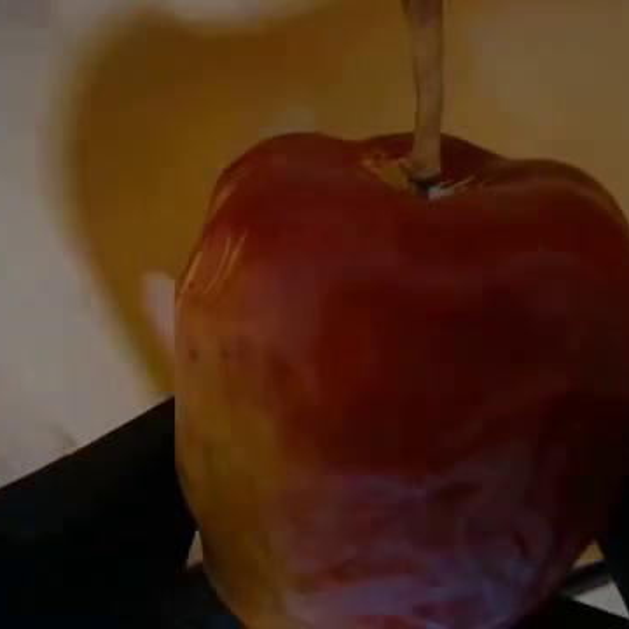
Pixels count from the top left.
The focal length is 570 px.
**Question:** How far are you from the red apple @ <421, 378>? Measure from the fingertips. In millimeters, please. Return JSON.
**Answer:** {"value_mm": 49}

